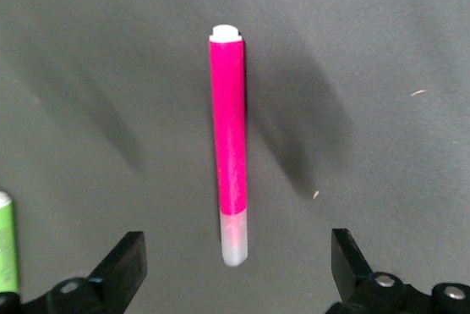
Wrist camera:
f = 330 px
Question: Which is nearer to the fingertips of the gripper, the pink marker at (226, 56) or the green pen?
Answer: pink marker

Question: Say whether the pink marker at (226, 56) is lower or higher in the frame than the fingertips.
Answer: higher

